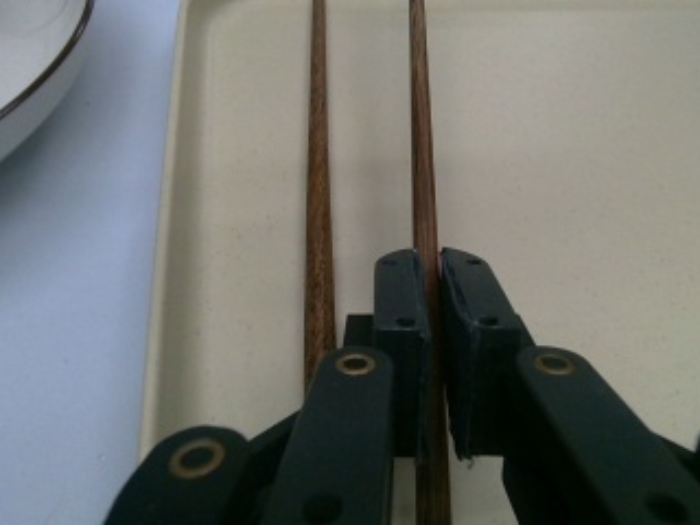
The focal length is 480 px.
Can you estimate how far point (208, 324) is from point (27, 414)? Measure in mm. 41 millimeters.
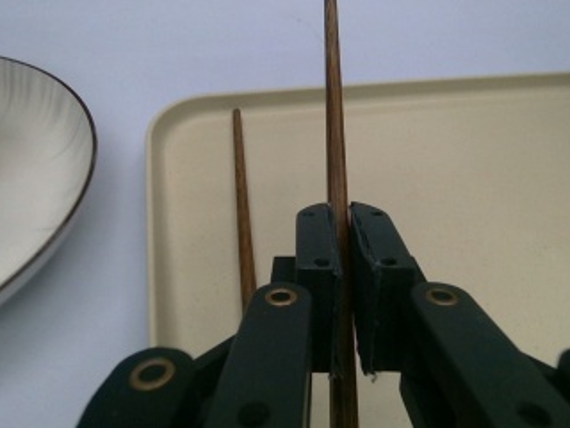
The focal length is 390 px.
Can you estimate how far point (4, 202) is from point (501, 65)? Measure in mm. 348 millimeters.
